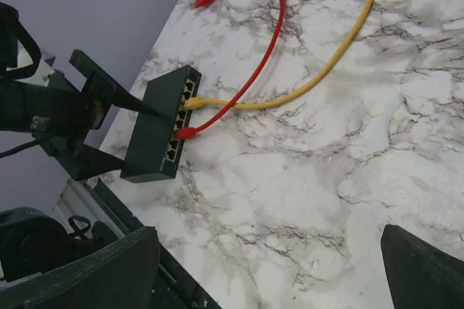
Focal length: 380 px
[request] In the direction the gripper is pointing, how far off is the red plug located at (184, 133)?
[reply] The red plug located at (184, 133): 10.9 inches.
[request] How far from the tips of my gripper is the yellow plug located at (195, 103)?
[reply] Approximately 14.9 inches.
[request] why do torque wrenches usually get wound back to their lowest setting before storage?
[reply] It takes the load off the internal spring so the wrench keeps its calibration.
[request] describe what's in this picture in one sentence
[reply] A black robot gripper is at a small black box with a row of ports, which has a red and a yellow cable plugged in, on a marble-patterned surface.
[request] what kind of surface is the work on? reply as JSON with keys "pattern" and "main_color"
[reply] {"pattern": "marble", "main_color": "white"}
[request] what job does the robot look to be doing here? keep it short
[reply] It seems to be plugging in or unplugging network cables.
